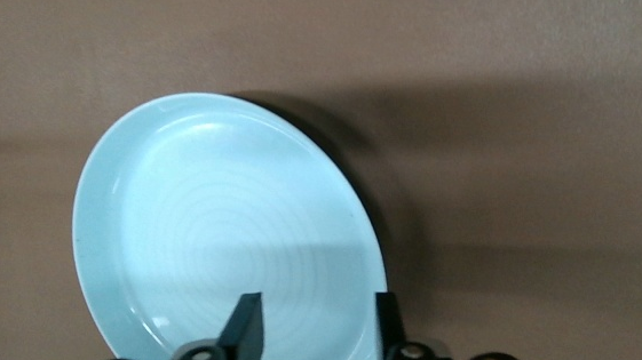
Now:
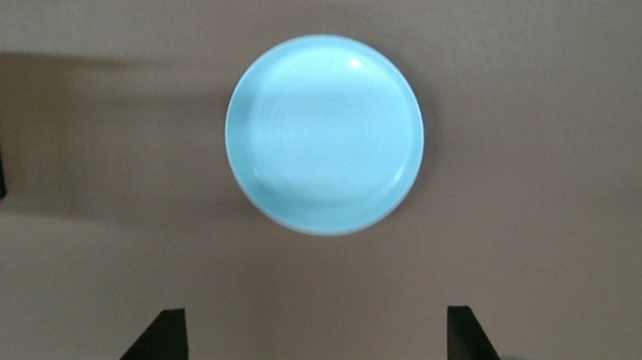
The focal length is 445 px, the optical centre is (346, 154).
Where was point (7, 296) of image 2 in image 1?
out of view
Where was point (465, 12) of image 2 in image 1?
[460, 18]
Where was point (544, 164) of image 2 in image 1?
out of view
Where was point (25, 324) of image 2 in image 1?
out of view
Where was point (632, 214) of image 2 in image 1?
out of view
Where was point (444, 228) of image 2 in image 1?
out of view
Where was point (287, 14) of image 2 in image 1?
[159, 56]
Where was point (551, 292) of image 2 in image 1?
out of view
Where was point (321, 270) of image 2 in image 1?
out of view
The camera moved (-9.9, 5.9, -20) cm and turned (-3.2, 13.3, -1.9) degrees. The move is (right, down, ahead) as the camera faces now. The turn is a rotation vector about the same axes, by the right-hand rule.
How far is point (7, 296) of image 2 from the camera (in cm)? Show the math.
In image 1: out of view, so can't triangulate
Estimated depth ≈ 50.9 cm
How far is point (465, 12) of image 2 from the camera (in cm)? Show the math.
In image 1: (460, 18)
Lens distortion: small
Without the rotation = (460, 18) rotated by (3.2, -13.3, 1.9) degrees = (360, -3)
Shift in x = 360 - 465 = -105 px
Pixels from centre = 360 - 346 = 14 px
Depth = (focal length × move right - pixels from centre × move ahead) / shift = (445 × (-9.9) - 14 × (-20)) / (-105) = (-4405.5 - (-280)) / (-105) = -4125.5 / (-105) = 39.3 cm
